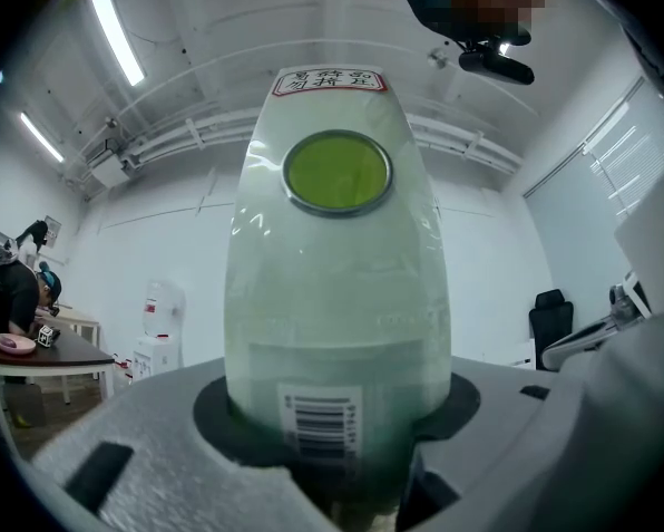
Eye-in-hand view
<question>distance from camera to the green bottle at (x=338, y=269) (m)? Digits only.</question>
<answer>0.074</answer>
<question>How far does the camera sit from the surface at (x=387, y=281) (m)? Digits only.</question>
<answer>0.072</answer>
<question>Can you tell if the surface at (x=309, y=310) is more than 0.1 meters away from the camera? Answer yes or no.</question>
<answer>no</answer>
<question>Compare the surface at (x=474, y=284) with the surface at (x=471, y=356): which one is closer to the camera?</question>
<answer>surface at (x=471, y=356)</answer>
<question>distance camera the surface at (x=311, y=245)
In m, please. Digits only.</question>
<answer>0.077</answer>
